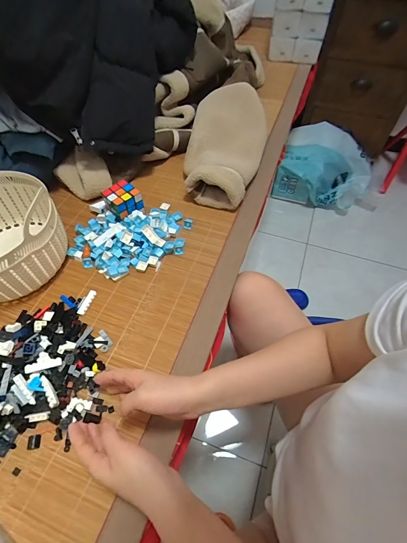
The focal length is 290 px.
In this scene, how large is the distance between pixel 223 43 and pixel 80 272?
843 mm

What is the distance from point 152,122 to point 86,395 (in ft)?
2.035

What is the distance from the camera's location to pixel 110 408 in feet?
1.379

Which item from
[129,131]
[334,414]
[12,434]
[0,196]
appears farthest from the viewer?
[129,131]

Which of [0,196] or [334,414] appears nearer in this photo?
[334,414]

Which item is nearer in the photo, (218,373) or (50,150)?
(218,373)

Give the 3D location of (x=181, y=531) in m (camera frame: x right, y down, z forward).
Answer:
(-0.022, 0.255, 0.285)

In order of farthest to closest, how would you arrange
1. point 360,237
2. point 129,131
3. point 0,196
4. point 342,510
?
point 360,237
point 129,131
point 0,196
point 342,510

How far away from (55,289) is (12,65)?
0.381 metres

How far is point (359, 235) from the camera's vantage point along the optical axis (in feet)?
4.045

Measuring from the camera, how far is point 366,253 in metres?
1.182

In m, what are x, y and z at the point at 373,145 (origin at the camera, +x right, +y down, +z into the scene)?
(0.789, -0.584, 1.353)

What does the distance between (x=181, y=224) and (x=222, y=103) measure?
0.364m

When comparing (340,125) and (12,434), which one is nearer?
(12,434)

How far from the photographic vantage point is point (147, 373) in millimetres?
364

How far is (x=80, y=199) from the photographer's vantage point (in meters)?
0.674

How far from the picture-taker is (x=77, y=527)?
0.346 meters

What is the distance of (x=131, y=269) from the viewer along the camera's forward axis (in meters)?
0.551

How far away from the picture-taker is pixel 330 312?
1010mm

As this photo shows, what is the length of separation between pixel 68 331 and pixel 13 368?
88mm

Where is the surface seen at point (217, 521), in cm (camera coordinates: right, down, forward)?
(1.5, 27.0, 31.4)

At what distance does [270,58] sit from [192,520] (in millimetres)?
1421

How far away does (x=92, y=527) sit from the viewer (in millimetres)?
346
